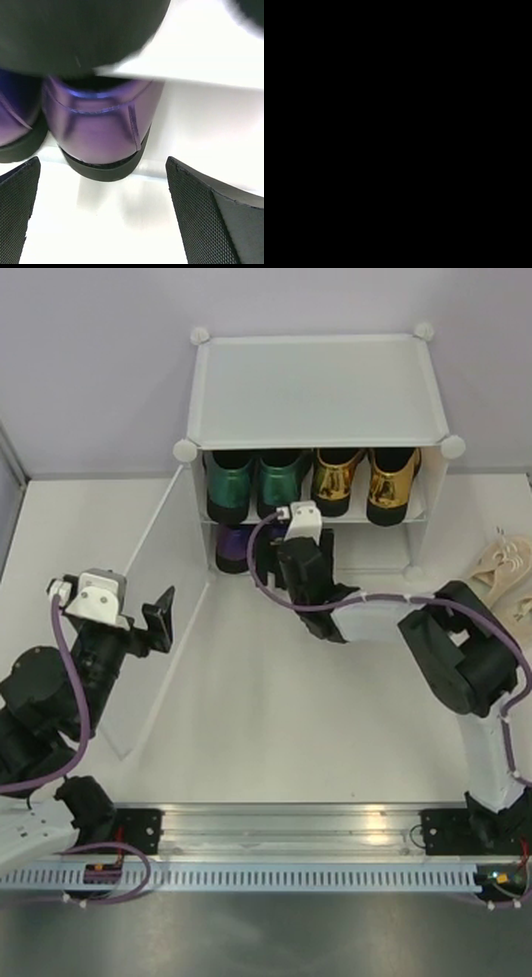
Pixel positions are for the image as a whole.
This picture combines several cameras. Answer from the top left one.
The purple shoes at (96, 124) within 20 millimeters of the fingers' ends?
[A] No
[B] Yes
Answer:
A
